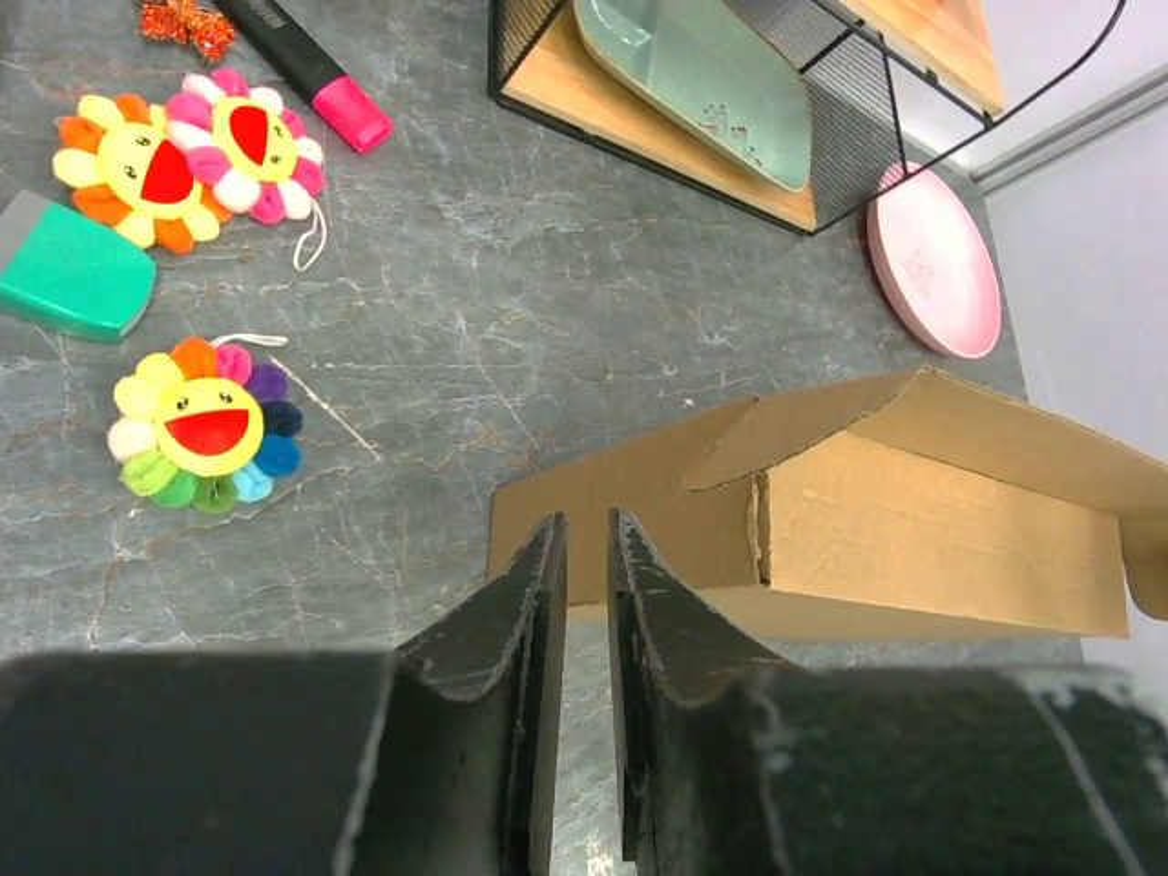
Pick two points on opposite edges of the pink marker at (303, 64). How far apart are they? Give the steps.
True span ≈ 2.5 cm
Opposite edges: (287, 82), (320, 48)
Span in pixels = √((320 − 287)² + (82 − 48)²) = 47 px
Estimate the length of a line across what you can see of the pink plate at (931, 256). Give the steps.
True span ≈ 17.8 cm
Opposite edges: (894, 188), (978, 356)
Span in pixels = √((978 − 894)² + (356 − 188)²) = 188 px
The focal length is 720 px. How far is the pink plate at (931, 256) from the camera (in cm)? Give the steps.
Distance = focal length × true span ÷ span in pixels = 720 × 17.8 ÷ 188 = 68.2 cm
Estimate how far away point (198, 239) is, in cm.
31.2
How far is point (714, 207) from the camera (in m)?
0.535
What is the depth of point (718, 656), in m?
0.081
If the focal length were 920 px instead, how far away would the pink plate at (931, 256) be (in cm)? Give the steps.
Distance = focal length × true span ÷ span in pixels = 920 × 17.8 ÷ 188 = 87.1 cm
